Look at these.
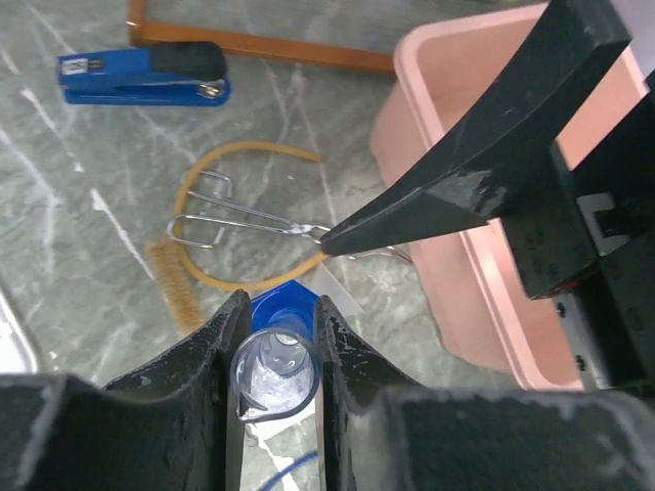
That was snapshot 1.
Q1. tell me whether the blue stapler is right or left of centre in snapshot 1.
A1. left

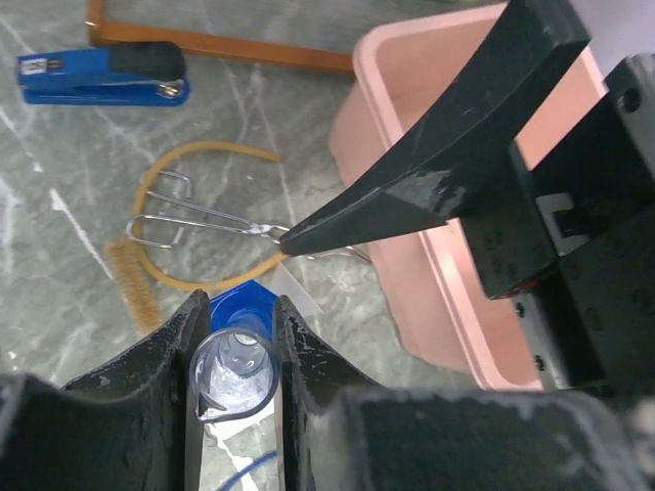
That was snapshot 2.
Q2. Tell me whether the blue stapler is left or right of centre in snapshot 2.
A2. left

